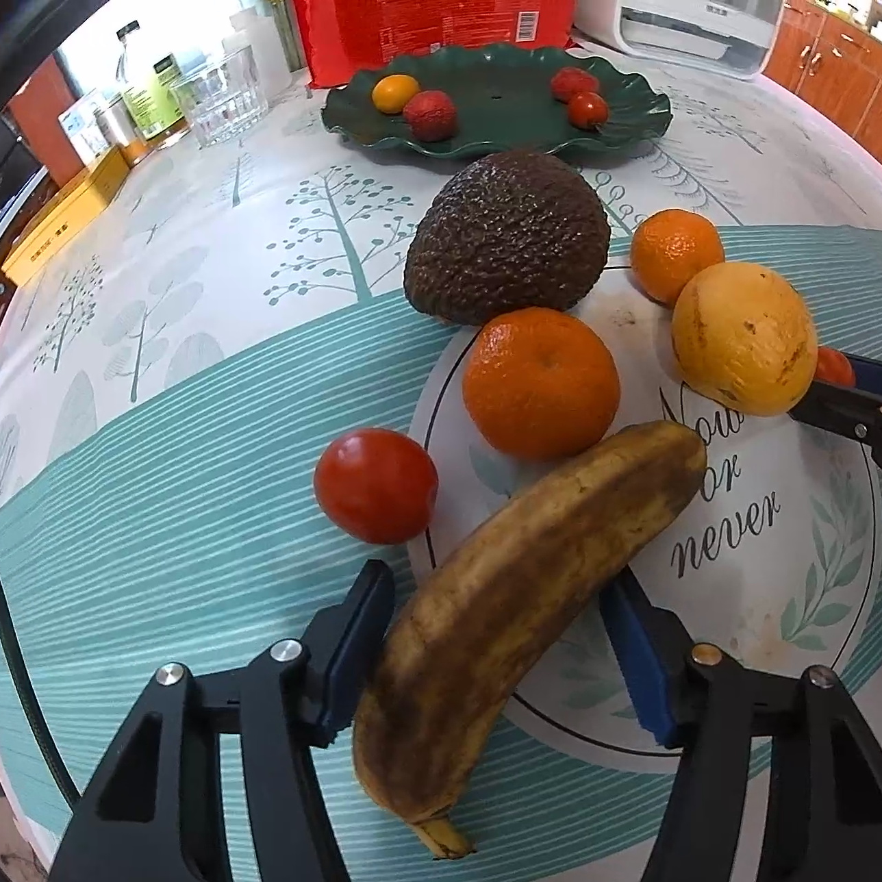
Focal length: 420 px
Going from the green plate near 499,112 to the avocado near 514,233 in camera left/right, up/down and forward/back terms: 0cm to the right, 17cm down and 10cm back.
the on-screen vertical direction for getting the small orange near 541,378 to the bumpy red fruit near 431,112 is up
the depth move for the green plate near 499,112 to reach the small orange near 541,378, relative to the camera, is closer
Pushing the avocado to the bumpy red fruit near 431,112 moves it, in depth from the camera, farther
